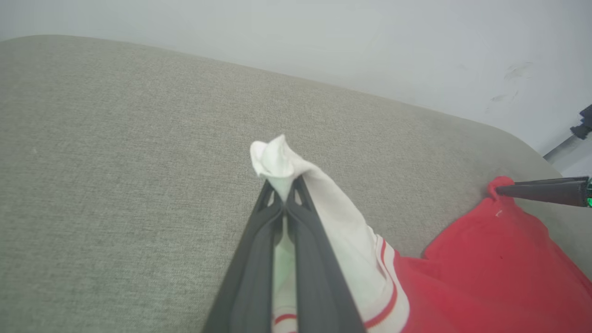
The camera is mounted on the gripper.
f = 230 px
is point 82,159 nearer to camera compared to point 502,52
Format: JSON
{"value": true}

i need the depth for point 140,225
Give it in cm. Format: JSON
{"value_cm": 16.4}

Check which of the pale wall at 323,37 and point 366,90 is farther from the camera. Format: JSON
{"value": "point 366,90"}

